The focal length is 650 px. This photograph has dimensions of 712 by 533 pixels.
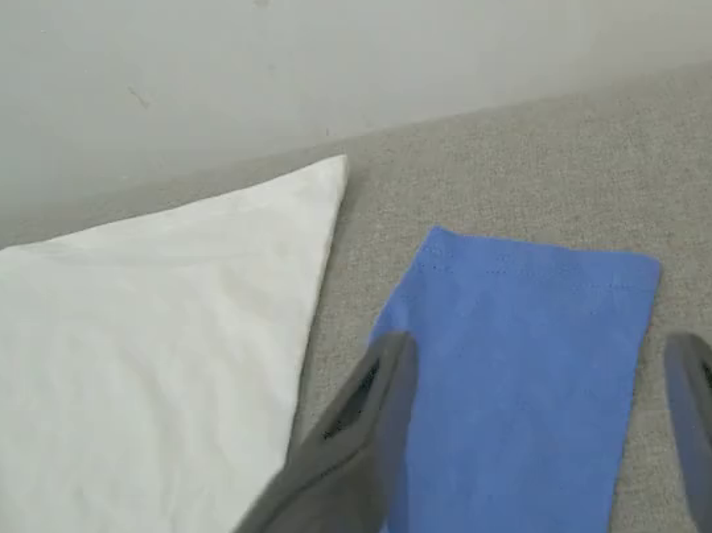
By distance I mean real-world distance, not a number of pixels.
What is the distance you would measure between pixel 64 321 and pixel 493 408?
0.227 meters

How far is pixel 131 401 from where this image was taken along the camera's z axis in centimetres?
29.7

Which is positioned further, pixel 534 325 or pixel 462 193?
pixel 462 193

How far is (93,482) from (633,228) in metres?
0.234

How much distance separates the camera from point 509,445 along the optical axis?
210 millimetres

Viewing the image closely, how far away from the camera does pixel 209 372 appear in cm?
29.2

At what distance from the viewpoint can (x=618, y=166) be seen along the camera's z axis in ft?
0.978

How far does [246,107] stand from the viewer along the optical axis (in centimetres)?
55.6

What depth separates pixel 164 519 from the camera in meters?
0.246

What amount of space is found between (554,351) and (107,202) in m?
0.339

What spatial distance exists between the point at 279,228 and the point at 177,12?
0.241 meters

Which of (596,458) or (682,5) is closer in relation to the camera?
(596,458)

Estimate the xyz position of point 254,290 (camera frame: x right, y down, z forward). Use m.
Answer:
(-0.043, 0.011, 0.321)

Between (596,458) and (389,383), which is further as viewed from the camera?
(596,458)

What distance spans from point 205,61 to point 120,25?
5.7 centimetres

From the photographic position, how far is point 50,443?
11.70 inches

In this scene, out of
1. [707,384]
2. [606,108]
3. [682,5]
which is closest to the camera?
[707,384]

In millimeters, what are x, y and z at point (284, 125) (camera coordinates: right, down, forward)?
(-51, -110, 561)

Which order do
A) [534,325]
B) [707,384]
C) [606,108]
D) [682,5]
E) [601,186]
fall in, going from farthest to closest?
[682,5]
[606,108]
[601,186]
[534,325]
[707,384]

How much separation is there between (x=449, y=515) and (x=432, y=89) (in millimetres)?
380

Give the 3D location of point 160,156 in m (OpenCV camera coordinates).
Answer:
(-0.151, -0.088, 0.603)

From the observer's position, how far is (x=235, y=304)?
1.048 feet

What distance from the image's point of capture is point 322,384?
264 mm
